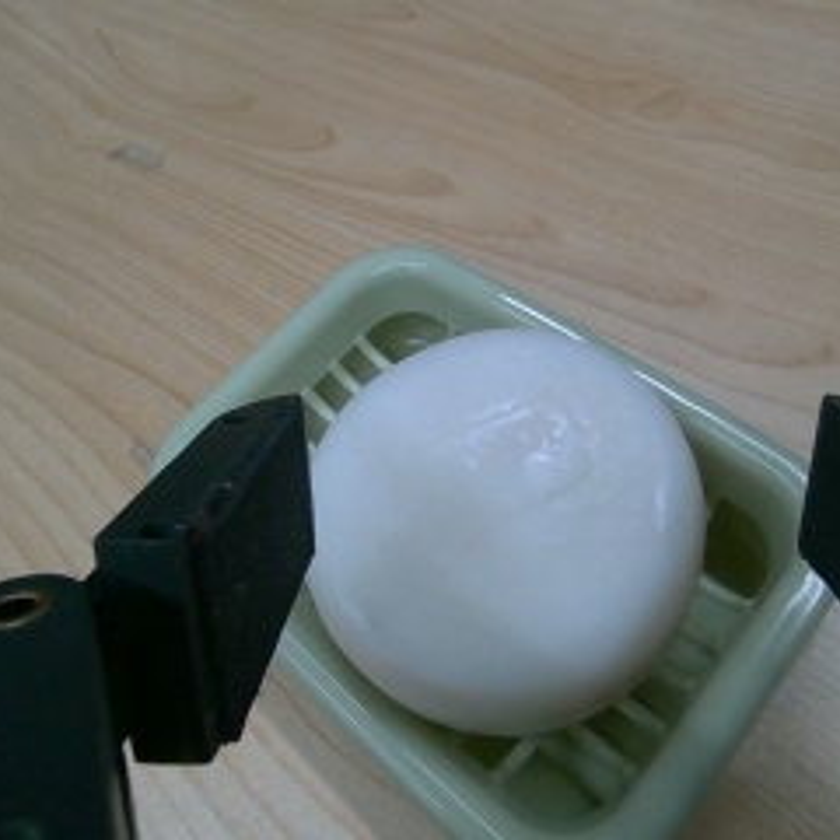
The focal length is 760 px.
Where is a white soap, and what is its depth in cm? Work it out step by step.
Location: (509, 523)
Opposite edges: (507, 330), (507, 733)
Span in pixels = 733 - 330 = 403 px
Real span: about 6.4 cm
Distance from the camera = focal length * real span / span in pixels = 760 * 6.4 / 403 = 12.1 cm
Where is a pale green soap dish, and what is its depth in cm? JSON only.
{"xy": [754, 649], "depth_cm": 11.8}
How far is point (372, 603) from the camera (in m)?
0.113
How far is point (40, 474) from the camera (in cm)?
20.1
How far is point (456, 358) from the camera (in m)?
0.130
